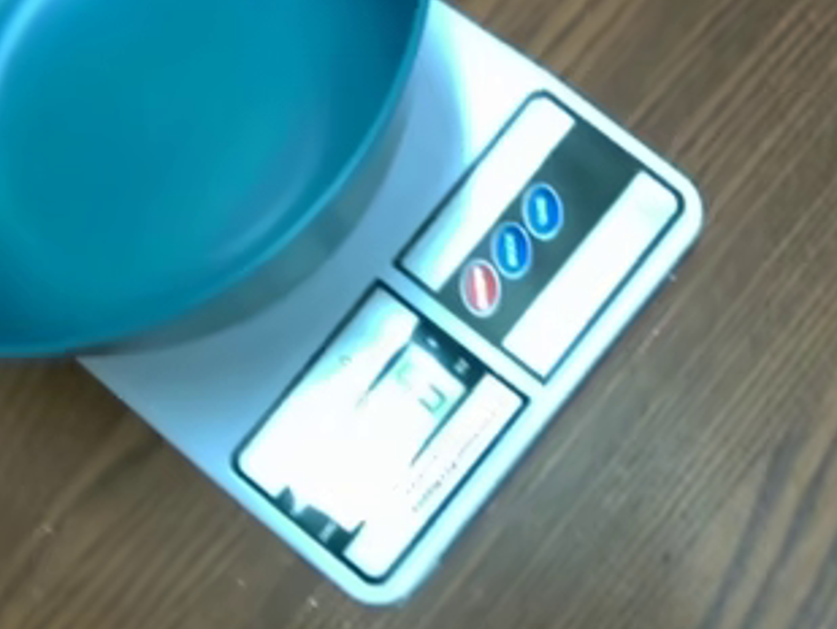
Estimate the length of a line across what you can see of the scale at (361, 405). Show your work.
Real size ~ 15.2 cm
Edges: (233, 494), (572, 92)
Size in pixels = sqrt((572 - 233)**2 + (494 - 92)**2) = 526 px
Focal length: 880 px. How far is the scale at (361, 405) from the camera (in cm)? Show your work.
Distance from the camera = focal length * real size / size in pixels = 880 * 15.2 / 526 = 25.4 cm
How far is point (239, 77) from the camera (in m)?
0.26
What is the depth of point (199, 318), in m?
0.18
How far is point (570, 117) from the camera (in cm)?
25.4
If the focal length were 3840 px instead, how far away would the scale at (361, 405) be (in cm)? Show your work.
Distance from the camera = focal length * real size / size in pixels = 3840 * 15.2 / 526 = 111.0 cm
